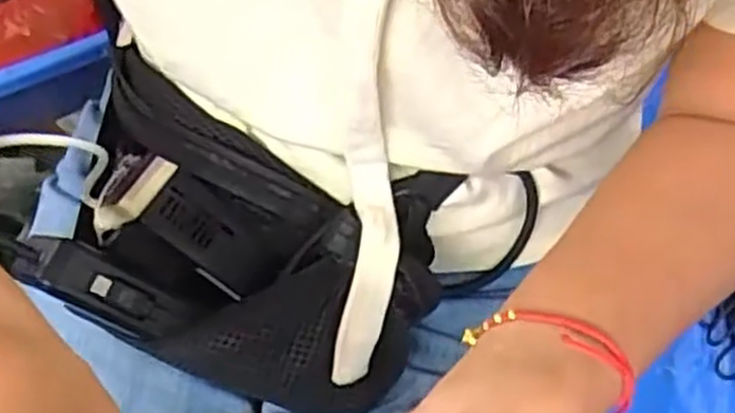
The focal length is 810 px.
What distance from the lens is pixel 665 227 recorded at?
28.1 cm

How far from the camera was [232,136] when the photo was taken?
365 millimetres

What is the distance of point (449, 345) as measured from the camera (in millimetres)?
405

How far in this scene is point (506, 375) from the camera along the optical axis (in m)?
0.228

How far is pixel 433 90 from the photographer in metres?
0.283

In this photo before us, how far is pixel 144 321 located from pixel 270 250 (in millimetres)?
64

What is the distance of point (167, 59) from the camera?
1.094ft

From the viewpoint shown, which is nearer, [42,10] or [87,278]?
[87,278]

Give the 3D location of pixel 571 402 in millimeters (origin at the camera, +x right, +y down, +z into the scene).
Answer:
(57, 54, 224)

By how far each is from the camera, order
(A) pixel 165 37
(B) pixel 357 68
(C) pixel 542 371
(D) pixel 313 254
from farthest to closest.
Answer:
(D) pixel 313 254 → (A) pixel 165 37 → (B) pixel 357 68 → (C) pixel 542 371

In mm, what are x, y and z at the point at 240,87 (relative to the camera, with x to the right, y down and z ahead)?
(-52, -48, 332)

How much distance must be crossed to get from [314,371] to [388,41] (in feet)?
0.570

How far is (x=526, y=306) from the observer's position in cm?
26.0

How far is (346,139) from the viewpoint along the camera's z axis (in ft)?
1.068

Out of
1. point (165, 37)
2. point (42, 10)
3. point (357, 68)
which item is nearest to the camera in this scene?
point (357, 68)

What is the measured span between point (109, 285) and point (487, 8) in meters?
0.216

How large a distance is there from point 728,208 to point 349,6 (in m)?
0.159

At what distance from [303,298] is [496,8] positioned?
0.626 ft

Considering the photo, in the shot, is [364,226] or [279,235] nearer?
[364,226]

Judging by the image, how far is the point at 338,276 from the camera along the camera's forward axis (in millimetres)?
362

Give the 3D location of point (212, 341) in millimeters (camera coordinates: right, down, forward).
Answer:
(-69, 60, 365)

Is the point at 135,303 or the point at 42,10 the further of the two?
the point at 42,10

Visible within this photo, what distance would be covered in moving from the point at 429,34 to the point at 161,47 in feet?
0.414
